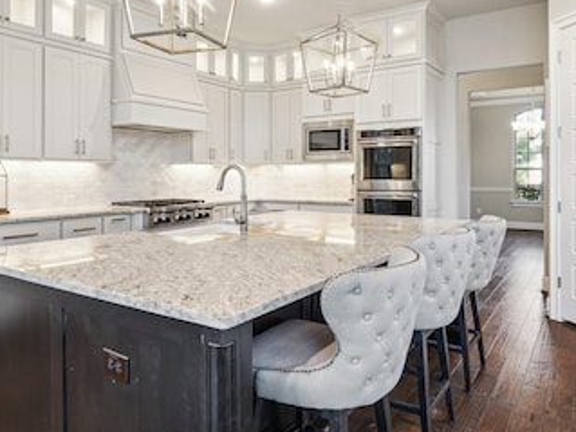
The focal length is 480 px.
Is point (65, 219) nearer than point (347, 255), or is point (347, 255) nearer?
point (347, 255)

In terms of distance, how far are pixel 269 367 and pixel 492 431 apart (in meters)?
1.49

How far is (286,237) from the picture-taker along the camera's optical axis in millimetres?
2485

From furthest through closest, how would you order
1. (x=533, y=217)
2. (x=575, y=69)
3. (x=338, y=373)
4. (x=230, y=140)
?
(x=533, y=217)
(x=230, y=140)
(x=575, y=69)
(x=338, y=373)

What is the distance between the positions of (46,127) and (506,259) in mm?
6099

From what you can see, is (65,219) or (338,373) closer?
(338,373)

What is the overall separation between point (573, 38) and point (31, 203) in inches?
189

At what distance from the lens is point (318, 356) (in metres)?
1.56

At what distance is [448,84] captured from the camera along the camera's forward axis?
211 inches

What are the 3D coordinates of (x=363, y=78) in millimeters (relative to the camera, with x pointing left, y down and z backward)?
(-824, -1518, -5082)

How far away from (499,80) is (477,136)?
5469mm

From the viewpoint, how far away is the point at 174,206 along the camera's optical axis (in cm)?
485

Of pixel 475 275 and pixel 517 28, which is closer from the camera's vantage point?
pixel 475 275

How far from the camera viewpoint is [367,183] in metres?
5.17

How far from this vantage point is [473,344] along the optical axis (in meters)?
3.44

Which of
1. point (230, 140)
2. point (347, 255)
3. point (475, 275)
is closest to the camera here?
point (347, 255)

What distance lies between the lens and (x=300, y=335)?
5.91 feet

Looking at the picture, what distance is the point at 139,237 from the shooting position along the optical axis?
243 centimetres

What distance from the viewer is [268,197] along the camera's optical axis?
656 centimetres

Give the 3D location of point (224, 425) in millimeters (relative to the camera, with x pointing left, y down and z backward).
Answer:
(165, 531, -1293)

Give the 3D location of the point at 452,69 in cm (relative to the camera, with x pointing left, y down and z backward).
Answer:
(-187, -169, -532)

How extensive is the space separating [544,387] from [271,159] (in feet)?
13.5

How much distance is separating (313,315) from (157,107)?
3173 mm
